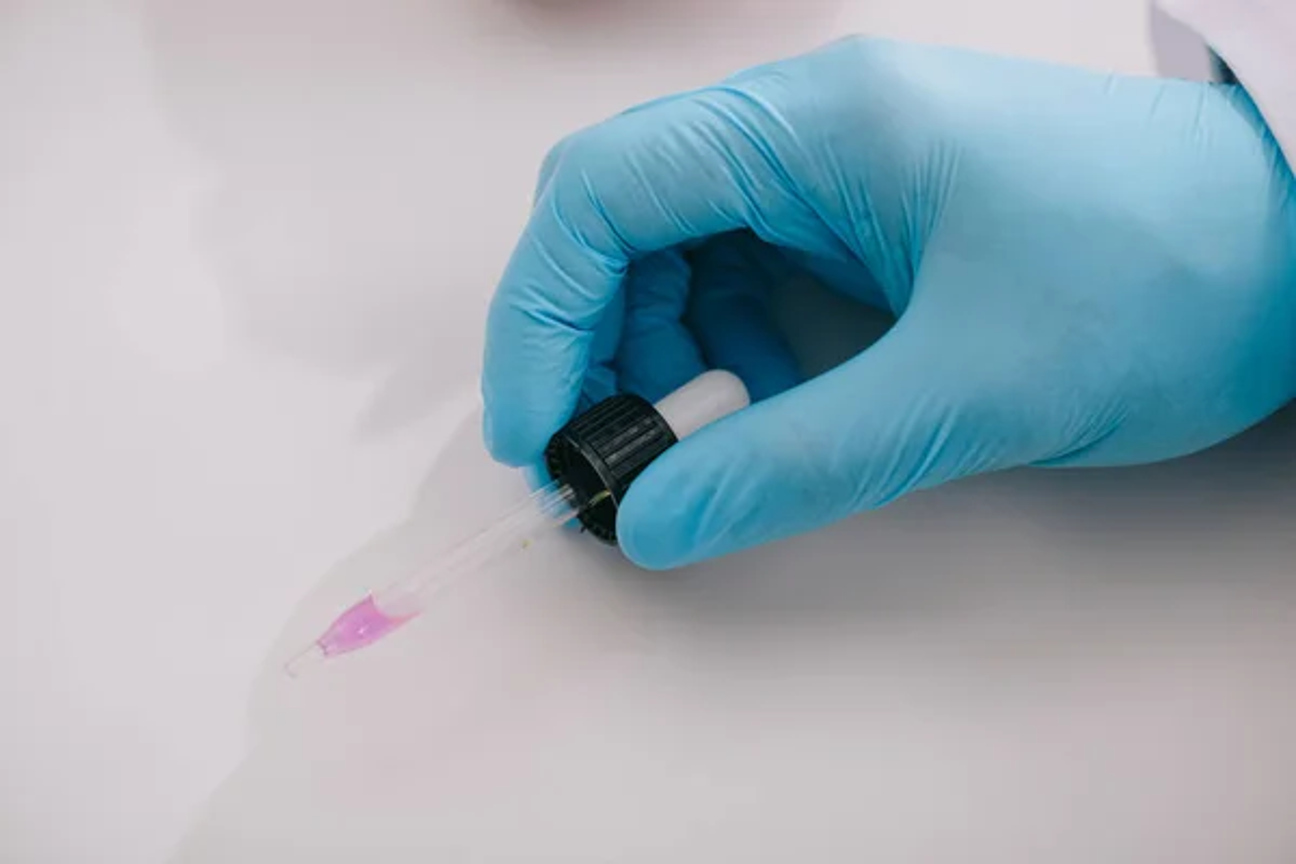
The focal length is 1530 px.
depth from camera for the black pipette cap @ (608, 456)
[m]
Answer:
approx. 0.256m
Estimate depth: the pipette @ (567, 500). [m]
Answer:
approx. 0.268m
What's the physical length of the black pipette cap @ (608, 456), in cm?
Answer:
approx. 2.3cm
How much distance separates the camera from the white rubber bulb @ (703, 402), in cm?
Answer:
approx. 26.4cm
